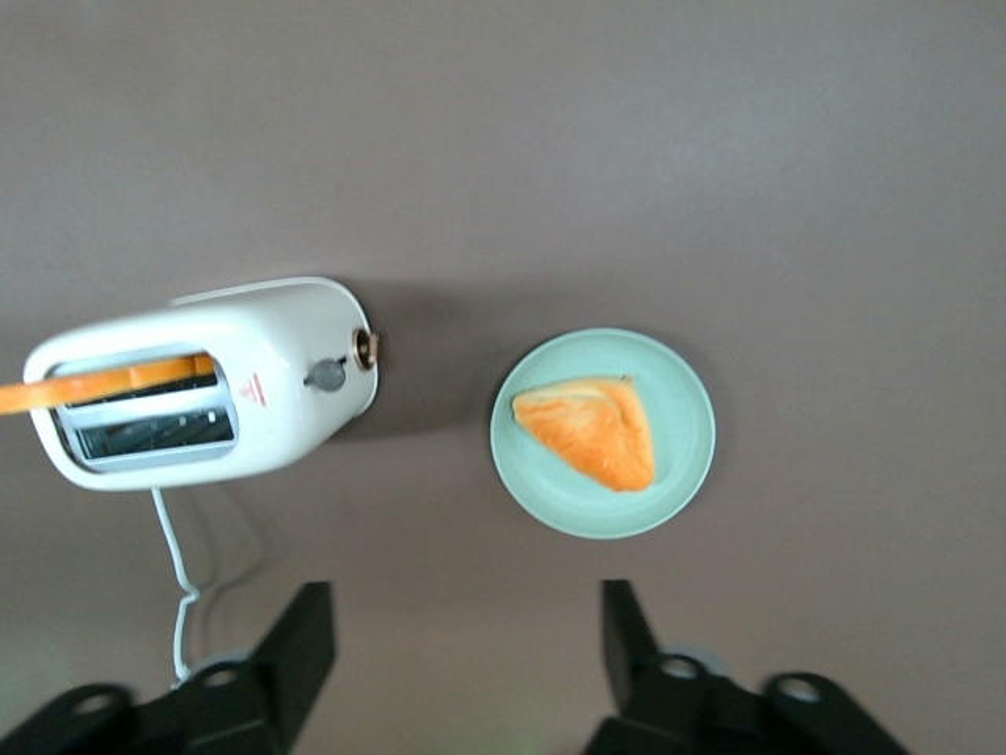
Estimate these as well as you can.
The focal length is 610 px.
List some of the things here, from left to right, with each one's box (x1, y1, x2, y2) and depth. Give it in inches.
white toaster: [24, 277, 377, 491]; 16.8 in
mint green plate: [490, 329, 715, 540]; 21.4 in
triangular bread pastry: [512, 378, 655, 491]; 20.4 in

